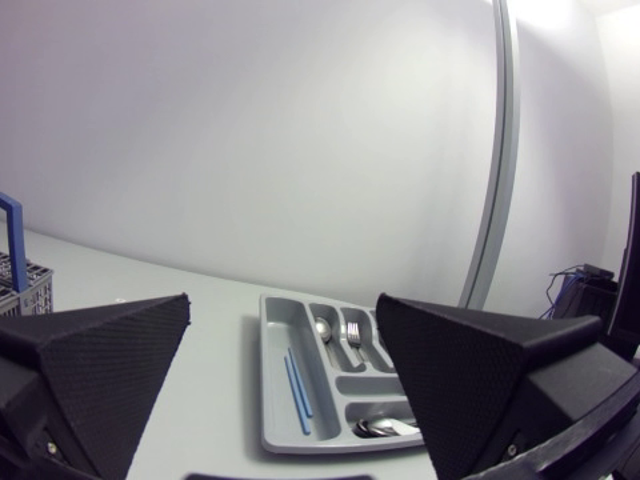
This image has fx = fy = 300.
distance from the surface at (74, 234) to the surface at (331, 104) ... 83.8 centimeters
distance from the surface at (194, 427) to the surface at (234, 120) ... 69.7 centimeters
distance from the surface at (172, 71) to the surface at (291, 398) ... 80.9 centimeters
camera-to-surface at (172, 71) distance ... 65.5 centimeters
lens-to-surface at (330, 42) distance ... 72.8 centimeters
range to the surface at (194, 427) ... 26.2 centimeters
